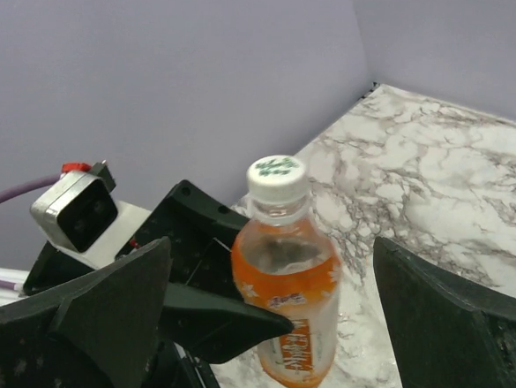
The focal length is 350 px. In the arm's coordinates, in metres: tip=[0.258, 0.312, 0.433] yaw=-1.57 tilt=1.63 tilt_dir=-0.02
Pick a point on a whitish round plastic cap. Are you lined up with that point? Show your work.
Whitish round plastic cap: at (278, 181)
Where the gripper would land if lowered straight down: below the image
Gap right in the image ≈ 0.008 m
Gap up in the image ≈ 0.028 m
Image right, in the arm's axes = (cos(yaw), sin(yaw)) = (cos(-1.57), sin(-1.57)) = (0.001, -1.000)
Image up, in the arm's axes = (-sin(yaw), cos(yaw)) = (1.000, 0.001)
Move = gap right * image right + gap up * image up = 0.008 * (0.001, -1.000) + 0.028 * (1.000, 0.001) = (0.028, -0.008) m
New position = tip + move = (0.258, 0.312) + (0.028, -0.008) = (0.286, 0.304) m
Length of the move = sqrt(0.028^2 + (-0.008)^2) = 0.029 m
Lined up (within 0.02 m)? 0.029 >= 0.02, so no
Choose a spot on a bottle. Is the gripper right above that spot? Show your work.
Bottle: at (286, 262)
Where the gripper would land if lowered straight down: below the image
Gap right in the image ≈ -0.005 m
Gap up in the image ≈ 0.013 m
Image right, in the arm's axes = (cos(yaw), sin(yaw)) = (cos(-1.57), sin(-1.57)) = (0.001, -1.000)
Image up, in the arm's axes = (-sin(yaw), cos(yaw)) = (1.000, 0.001)
Move = gap right * image right + gap up * image up = -0.005 * (0.001, -1.000) + 0.013 * (1.000, 0.001) = (0.013, 0.005) m
New position = tip + move = (0.258, 0.312) + (0.013, 0.005) = (0.271, 0.317) m
Length of the move = sqrt(0.013^2 + 0.005^2) = 0.014 m
Lined up (within 0.02 m)? 0.014 < 0.02, so yes
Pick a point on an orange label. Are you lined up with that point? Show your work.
Orange label: at (295, 344)
Where the gripper would land if lowered straight down: below the image
Gap right in the image ≈ -0.027 m
Gap up in the image ≈ 0.000 m
Image right, in the arm's axes = (cos(yaw), sin(yaw)) = (cos(-1.57), sin(-1.57)) = (0.001, -1.000)
Image up, in the arm's axes = (-sin(yaw), cos(yaw)) = (1.000, 0.001)
Move = gap right * image right + gap up * image up = -0.027 * (0.001, -1.000) + 0.000 * (1.000, 0.001) = (0.000, 0.027) m
New position = tip + move = (0.258, 0.312) + (0.000, 0.027) = (0.258, 0.339) m
Length of the move = sqrt(0.000^2 + 0.027^2) = 0.027 m
Lined up (within 0.02 m)? 0.027 >= 0.02, so no
